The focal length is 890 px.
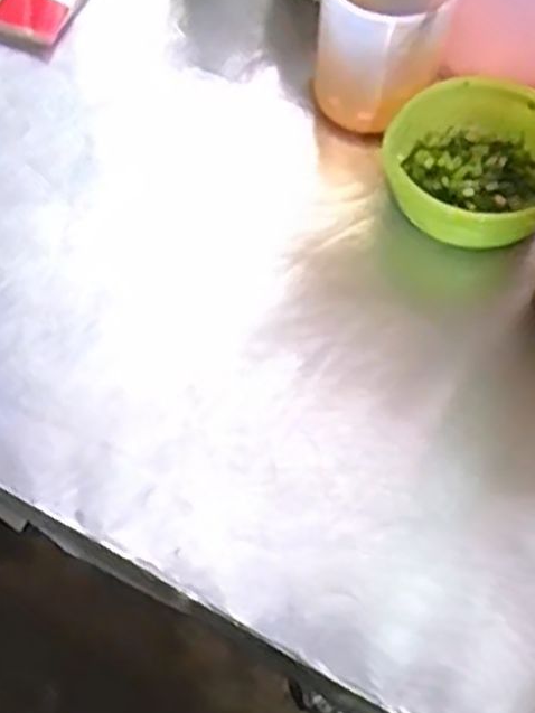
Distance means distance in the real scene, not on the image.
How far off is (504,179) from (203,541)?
1.356 ft

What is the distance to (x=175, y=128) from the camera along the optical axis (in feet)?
2.79

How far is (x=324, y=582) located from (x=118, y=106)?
493 millimetres

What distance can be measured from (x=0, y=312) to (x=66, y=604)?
76.1cm

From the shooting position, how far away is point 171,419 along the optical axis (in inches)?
27.55

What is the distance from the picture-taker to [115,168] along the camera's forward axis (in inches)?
32.47

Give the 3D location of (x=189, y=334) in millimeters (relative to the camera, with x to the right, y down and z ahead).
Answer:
(-66, -19, 745)

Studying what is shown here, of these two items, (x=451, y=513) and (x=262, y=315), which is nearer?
(x=451, y=513)

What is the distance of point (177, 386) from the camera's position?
714 mm

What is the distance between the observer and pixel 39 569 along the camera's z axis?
134.9cm

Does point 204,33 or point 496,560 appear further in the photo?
point 204,33

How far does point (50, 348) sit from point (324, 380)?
0.23m

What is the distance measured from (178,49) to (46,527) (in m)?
0.48

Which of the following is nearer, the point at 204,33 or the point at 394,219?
the point at 394,219

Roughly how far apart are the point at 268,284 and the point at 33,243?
0.21 m

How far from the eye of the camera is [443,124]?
82.5 cm

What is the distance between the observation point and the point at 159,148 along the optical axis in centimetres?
83.6

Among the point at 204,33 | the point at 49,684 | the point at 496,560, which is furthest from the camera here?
the point at 49,684

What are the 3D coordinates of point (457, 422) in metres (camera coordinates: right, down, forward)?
(0.149, 0.052, 0.718)

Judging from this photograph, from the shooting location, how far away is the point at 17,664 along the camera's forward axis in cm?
138.0

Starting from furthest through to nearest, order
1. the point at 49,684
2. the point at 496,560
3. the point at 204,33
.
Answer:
the point at 49,684
the point at 204,33
the point at 496,560

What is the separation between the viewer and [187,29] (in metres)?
0.89

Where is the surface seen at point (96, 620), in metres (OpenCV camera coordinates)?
(-0.268, 0.415, 1.378)
